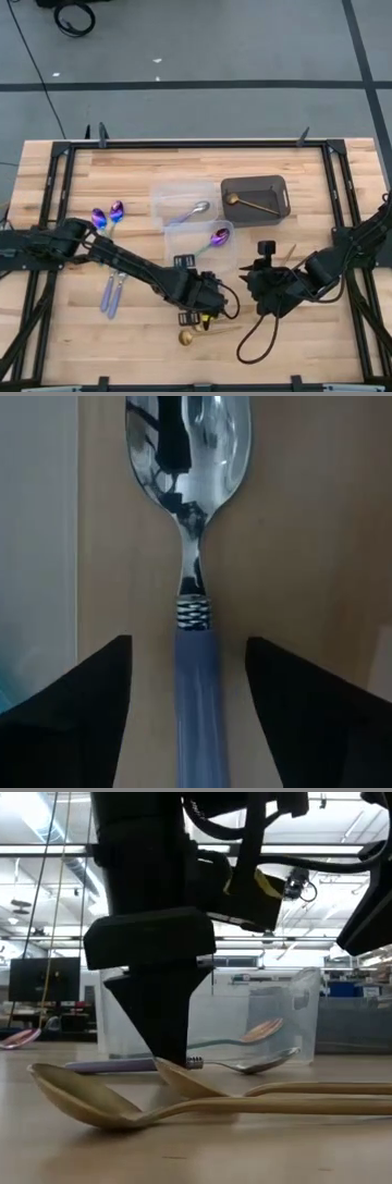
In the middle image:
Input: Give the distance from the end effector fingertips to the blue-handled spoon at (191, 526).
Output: The straight-line distance between the gripper tips and the blue-handled spoon at (191, 526) is 4.0 cm.
